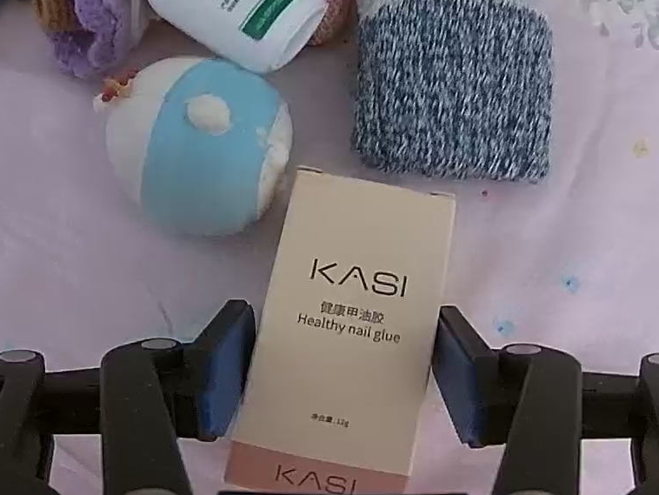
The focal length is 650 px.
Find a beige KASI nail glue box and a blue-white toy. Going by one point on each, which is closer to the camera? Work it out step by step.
Beige KASI nail glue box: at (338, 375), depth ~ 12.2 cm
Blue-white toy: at (198, 135), depth ~ 14.5 cm
Depths: 12.2 < 14.5
Closer: beige KASI nail glue box
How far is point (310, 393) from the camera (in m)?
0.121
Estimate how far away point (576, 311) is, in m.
0.173
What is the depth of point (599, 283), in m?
0.177
